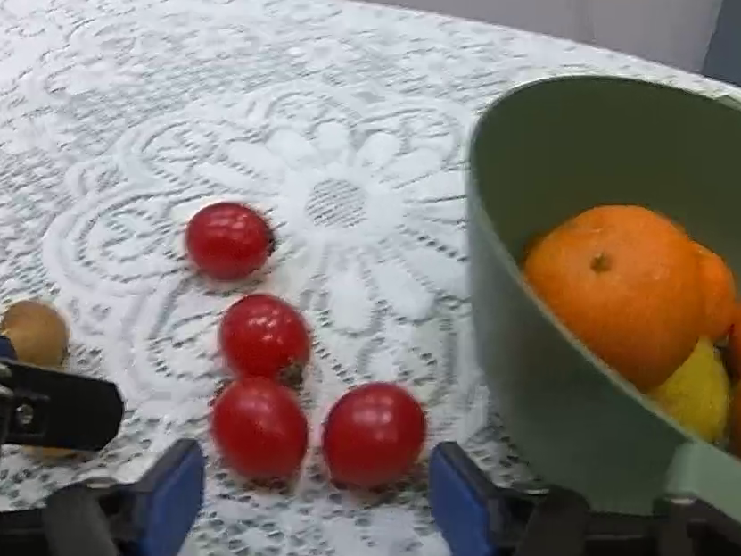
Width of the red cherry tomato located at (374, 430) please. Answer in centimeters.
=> approximately 3.0 centimeters
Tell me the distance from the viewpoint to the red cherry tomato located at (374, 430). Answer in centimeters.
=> approximately 18.8 centimeters
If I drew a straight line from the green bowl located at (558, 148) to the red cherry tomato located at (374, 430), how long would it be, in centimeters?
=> approximately 13.5 centimeters
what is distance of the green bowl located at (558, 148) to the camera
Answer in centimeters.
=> approximately 24.4 centimeters
